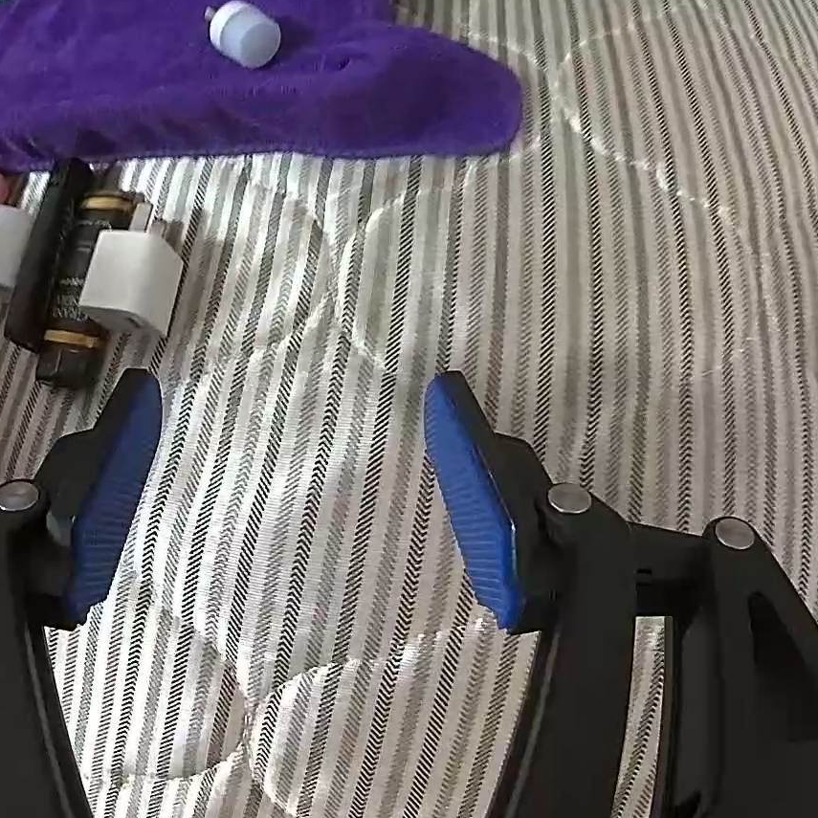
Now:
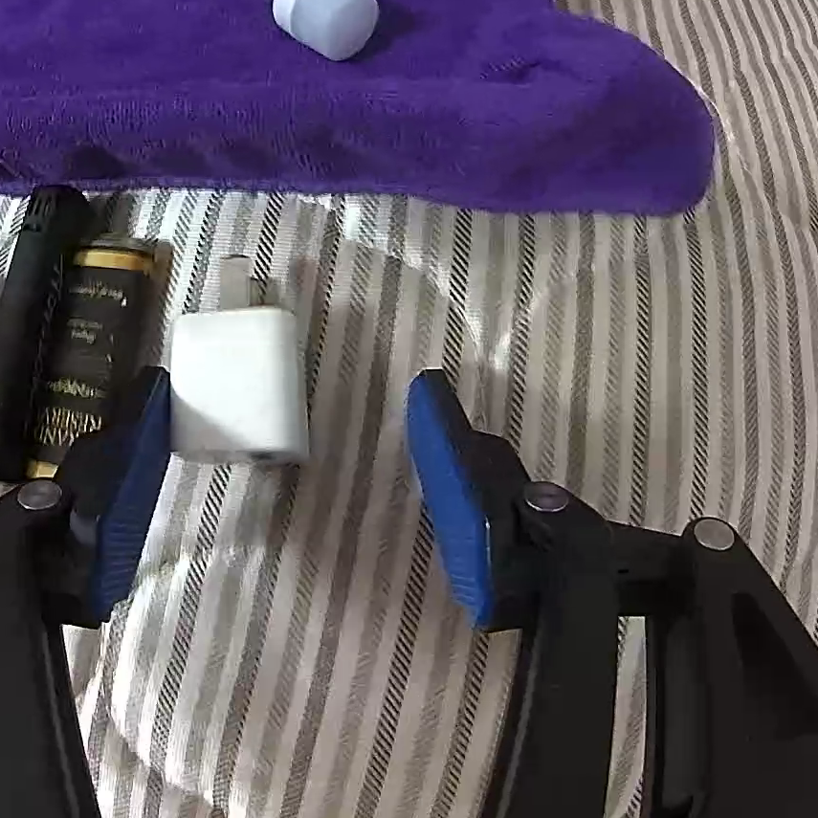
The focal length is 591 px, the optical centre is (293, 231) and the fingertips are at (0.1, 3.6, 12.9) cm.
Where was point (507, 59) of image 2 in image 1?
[336, 55]
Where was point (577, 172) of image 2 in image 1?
[397, 129]
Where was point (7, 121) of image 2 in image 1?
[37, 118]
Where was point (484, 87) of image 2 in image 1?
[322, 75]
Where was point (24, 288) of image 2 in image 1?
[47, 221]
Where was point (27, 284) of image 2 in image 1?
[49, 216]
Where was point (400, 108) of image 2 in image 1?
[261, 91]
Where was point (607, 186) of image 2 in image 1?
[421, 137]
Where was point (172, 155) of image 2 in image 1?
[138, 132]
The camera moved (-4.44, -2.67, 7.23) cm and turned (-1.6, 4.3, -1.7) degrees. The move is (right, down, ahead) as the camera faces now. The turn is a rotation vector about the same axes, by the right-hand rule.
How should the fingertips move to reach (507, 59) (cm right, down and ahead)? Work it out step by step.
Match in image 1: (336, 55)
Lens distortion: noticeable, but triangulation still works here
Without the rotation = (336, 55) rotated by (1.6, -4.3, 1.7) degrees = (297, 38)
Disparity in x = 297 - 507 = -210 px
Pixels from centre = 297 - 293 = 4 px
Depth = (focal length * move right - pixels from centre * move ahead) / disparity = (591 * (-4.44) - 4 * 7.23) / (-210) = (-2624.04 - 28.92) / (-210) = -2652.96 / (-210) = 12.6 cm
Right of the camera ~ 5.0 cm
Down from the camera ~ -4.0 cm
From the fingertips = (right, down, depth) - fingertips = (5.0, -4.0, 12.6) - (0.1, 3.6, 12.9) = (4.9, -7.6, -0.3) cm
Between the fingers? no
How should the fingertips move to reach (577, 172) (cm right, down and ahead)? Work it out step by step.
Match in image 1: (397, 129)
Lens distortion: too large to triangulate
Estimated depth ~ 12.4 cm
Right of the camera ~ 6.5 cm
Down from the camera ~ -1.4 cm
From the fingertips = (right, down, depth) - fingertips = (6.5, -1.4, 12.4) - (0.1, 3.6, 12.9) = (6.4, -5.0, -0.5) cm
Between the fingers? no
